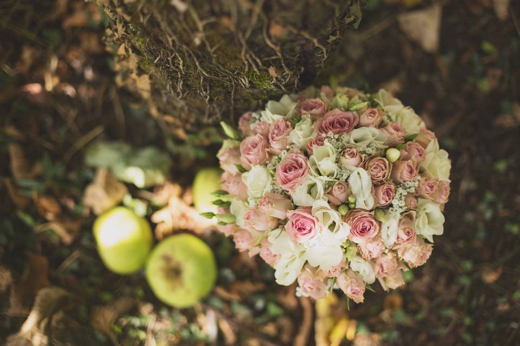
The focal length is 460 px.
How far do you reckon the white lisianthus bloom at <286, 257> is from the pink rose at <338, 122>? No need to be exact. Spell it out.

Thirteen centimetres.

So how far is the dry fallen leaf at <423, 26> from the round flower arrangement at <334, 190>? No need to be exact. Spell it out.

Thirty-nine centimetres.

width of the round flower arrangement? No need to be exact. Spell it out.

Twenty centimetres.

